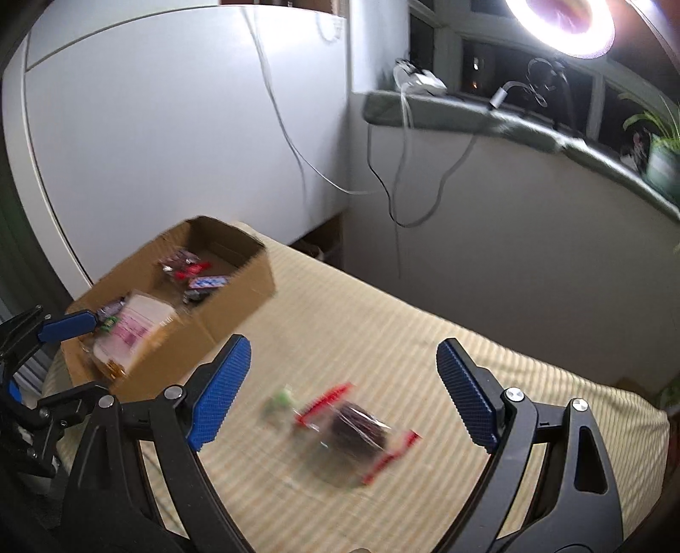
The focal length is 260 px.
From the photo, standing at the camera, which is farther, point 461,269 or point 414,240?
point 414,240

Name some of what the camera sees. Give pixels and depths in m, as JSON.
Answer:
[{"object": "cardboard box", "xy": [238, 293], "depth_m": 0.245}, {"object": "striped table", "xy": [383, 322], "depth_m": 0.267}, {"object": "white cabinet", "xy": [171, 127], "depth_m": 0.281}, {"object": "small green candy", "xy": [278, 400], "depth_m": 0.205}]

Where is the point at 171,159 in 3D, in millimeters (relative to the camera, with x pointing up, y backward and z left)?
(163, -307, 254)

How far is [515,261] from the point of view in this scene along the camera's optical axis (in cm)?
47.4

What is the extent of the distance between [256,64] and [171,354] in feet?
1.46

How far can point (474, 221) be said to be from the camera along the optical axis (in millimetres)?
500

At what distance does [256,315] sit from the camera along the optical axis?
27.8cm

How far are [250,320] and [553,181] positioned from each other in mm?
537

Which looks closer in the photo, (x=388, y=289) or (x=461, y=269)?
(x=461, y=269)

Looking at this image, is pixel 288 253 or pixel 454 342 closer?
pixel 454 342

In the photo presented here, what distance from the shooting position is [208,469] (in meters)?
0.15

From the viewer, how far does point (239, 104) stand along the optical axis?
35.0cm

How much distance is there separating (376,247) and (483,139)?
41.7 centimetres

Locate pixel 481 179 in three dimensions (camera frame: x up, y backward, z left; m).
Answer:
(0.175, -0.443, -0.276)

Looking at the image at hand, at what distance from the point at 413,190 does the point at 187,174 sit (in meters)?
0.46

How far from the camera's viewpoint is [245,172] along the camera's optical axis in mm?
429

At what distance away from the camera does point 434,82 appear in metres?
0.47

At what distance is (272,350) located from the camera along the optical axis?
0.803 feet
